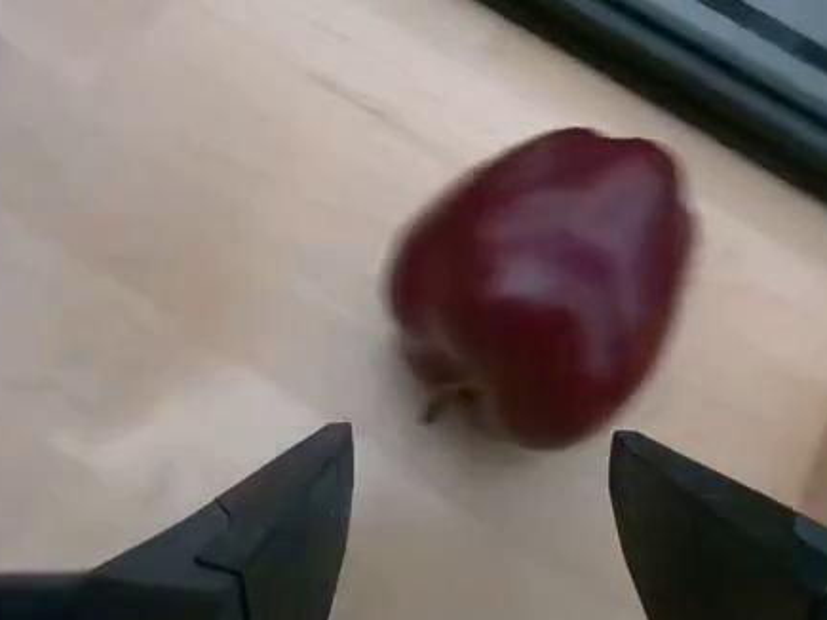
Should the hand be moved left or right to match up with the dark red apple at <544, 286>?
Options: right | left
right
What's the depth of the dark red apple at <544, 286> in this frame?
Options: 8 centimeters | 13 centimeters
13 centimeters
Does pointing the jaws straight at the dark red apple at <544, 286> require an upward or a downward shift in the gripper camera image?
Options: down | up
up
